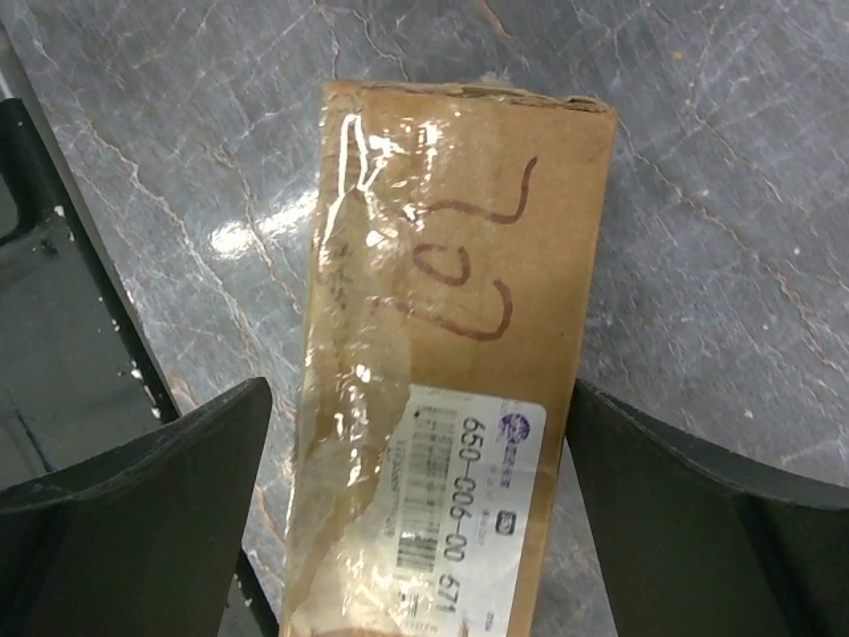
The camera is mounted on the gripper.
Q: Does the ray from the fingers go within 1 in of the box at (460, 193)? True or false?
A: false
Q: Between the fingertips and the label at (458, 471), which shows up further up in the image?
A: The fingertips are further up in the image.
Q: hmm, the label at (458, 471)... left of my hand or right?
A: It's right for the label at (458, 471).
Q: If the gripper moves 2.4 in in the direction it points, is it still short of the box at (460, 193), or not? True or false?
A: false
